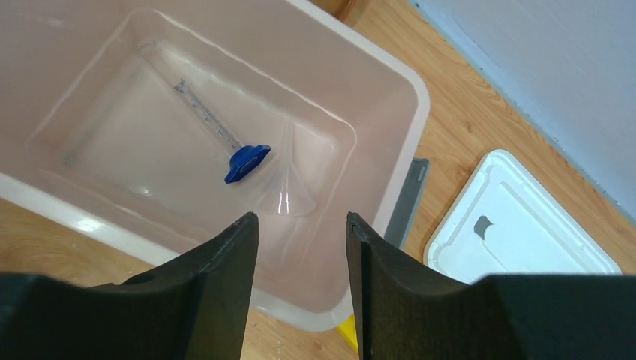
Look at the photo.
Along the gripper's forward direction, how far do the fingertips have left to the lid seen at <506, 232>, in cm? Looks like 15 centimetres.
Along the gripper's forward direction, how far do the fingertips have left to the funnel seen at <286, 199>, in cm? Looks like 13 centimetres.
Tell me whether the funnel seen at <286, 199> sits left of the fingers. Yep.
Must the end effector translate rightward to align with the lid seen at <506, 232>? Yep.
